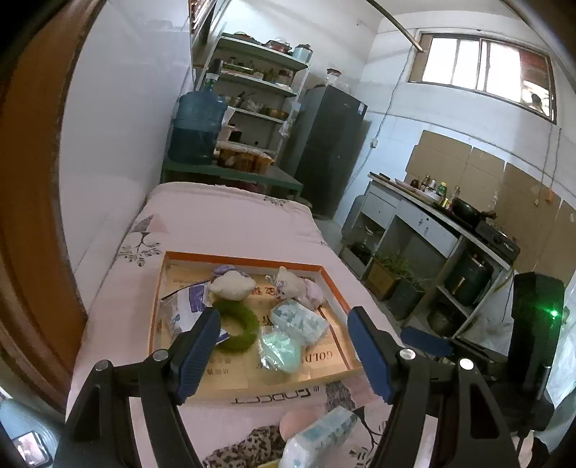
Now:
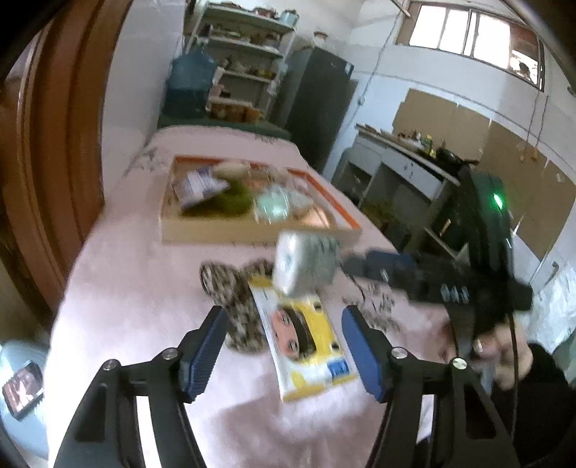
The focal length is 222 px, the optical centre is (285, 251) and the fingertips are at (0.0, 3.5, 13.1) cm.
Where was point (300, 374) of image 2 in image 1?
out of view
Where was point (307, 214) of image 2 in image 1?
[321, 338]
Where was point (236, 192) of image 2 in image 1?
[238, 320]
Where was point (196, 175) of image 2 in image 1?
[186, 298]
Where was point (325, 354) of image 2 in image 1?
out of view
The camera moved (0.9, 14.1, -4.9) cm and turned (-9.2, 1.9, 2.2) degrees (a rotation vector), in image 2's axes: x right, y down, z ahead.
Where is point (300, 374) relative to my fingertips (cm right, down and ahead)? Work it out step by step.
In image 1: out of view, so can't triangulate
Depth: about 15.2 cm
Right of the camera: about 1.2 cm
Down from the camera: about 9.5 cm
Offset = (right, down, depth) - fingertips = (1.2, 9.5, 15.2) - (0.0, 3.5, 13.1) = (1.2, 6.0, 2.1) cm
Between the fingers? no
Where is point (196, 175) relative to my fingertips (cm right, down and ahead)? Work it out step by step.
In image 1: (186, 298)
Lens distortion: too large to triangulate
Depth: about 28.6 cm
Right of the camera: about -12.9 cm
Down from the camera: about -10.9 cm
Offset = (right, down, depth) - fingertips = (-12.9, -10.9, 28.6) - (0.0, 3.5, 13.1) = (-12.9, -14.4, 15.5) cm
Between the fingers? no
